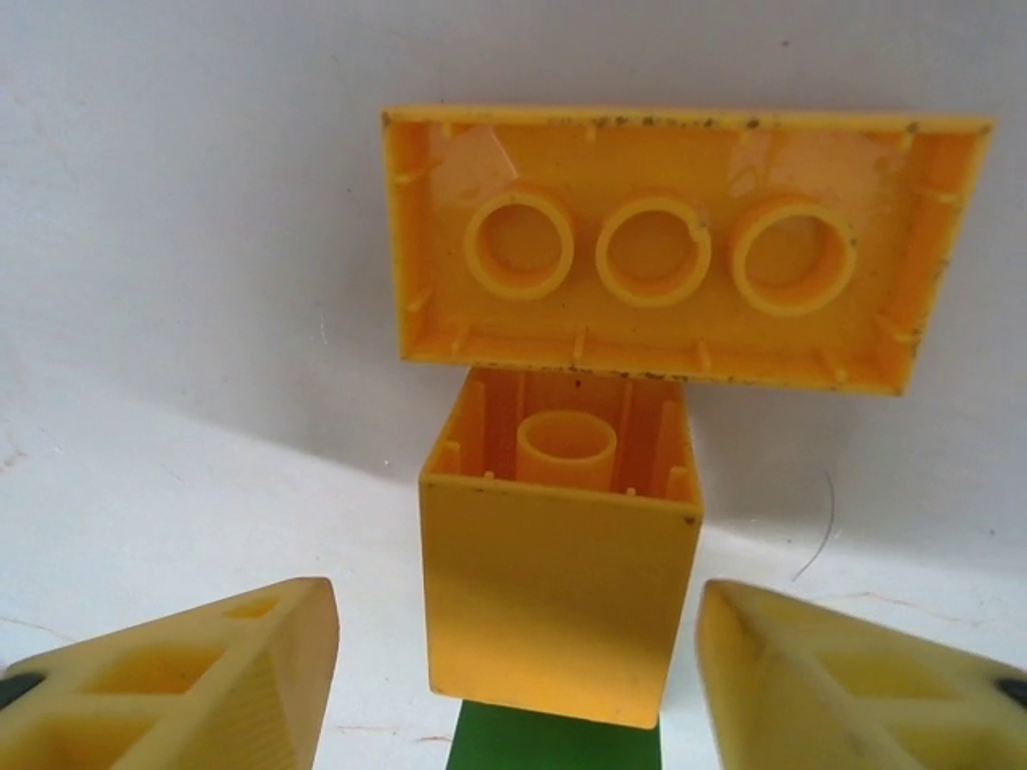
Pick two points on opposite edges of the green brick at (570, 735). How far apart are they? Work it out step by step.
Actual span ≈ 3.2 cm
Opposite edges: (454, 735), (660, 735)
Span in the image = 660 - 454 = 206 px
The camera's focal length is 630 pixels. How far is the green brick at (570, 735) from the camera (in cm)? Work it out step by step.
Distance = focal length · actual span / span in the image = 630 · 3.2 / 206 = 9.8 cm
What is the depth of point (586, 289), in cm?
8.1
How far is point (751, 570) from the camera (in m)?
0.106
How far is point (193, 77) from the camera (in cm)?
8.3
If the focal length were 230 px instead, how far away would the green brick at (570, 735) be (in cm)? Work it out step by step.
Distance = focal length · actual span / span in the image = 230 · 3.2 / 206 = 3.6 cm
